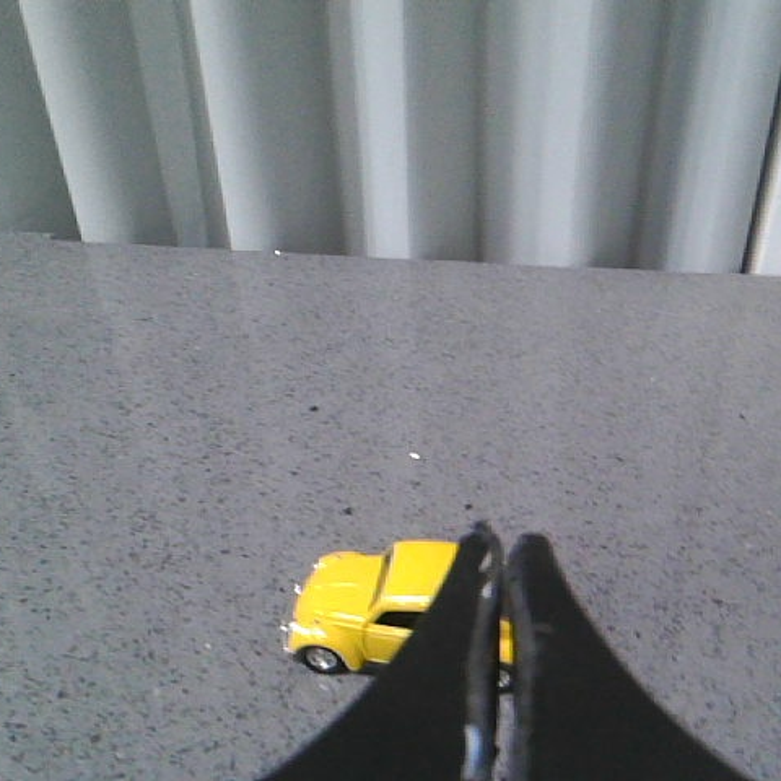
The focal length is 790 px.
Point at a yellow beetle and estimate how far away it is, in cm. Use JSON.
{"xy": [360, 606], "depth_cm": 31.3}
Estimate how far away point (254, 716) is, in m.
0.304
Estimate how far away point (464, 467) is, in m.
0.428
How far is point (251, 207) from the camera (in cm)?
64.5
